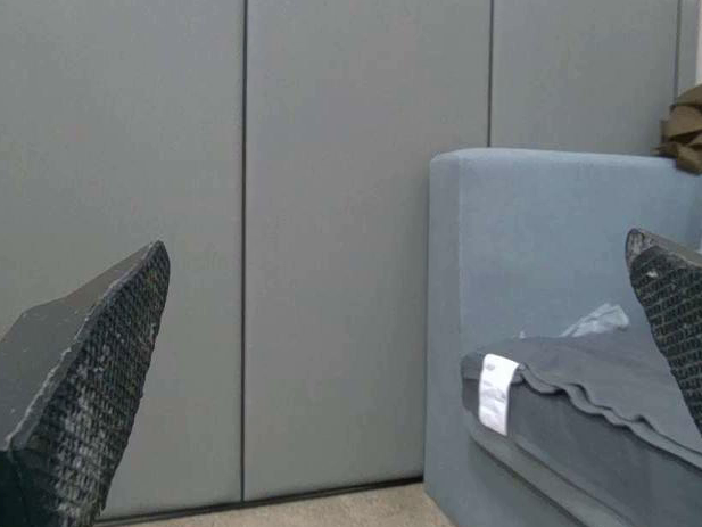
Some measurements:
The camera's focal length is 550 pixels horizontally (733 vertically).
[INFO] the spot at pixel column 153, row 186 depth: 96.2 cm.
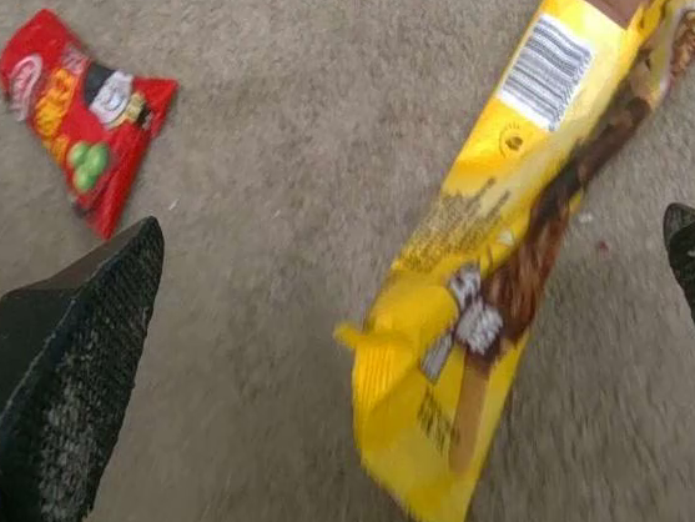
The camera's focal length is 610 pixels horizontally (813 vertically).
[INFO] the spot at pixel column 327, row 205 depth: 23.1 cm.
